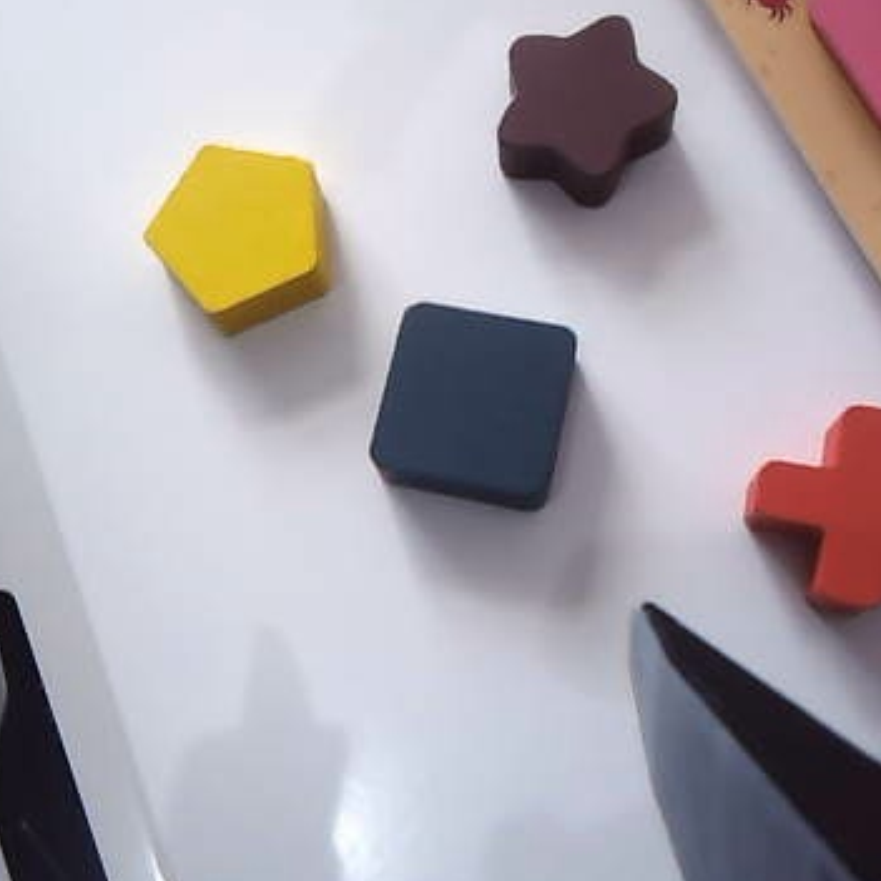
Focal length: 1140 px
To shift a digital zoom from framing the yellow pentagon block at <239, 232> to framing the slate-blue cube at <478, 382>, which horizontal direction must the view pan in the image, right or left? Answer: right
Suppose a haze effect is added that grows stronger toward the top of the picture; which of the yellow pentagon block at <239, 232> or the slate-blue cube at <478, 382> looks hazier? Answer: the yellow pentagon block
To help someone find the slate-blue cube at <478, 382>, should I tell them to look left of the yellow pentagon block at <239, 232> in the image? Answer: no
